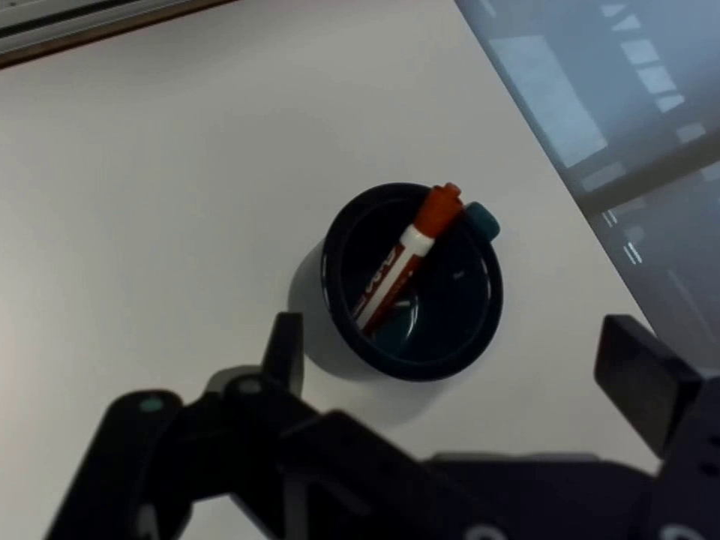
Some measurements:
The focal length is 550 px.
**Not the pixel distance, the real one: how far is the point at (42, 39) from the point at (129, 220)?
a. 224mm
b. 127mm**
b. 127mm

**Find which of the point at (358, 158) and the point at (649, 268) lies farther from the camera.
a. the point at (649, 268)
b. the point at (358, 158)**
a. the point at (649, 268)

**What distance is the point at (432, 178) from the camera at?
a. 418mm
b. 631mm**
a. 418mm

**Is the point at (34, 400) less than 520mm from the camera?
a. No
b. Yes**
b. Yes

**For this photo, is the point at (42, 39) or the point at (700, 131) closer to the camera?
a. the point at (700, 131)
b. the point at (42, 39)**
b. the point at (42, 39)

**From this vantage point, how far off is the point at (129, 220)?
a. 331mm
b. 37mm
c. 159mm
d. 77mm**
a. 331mm

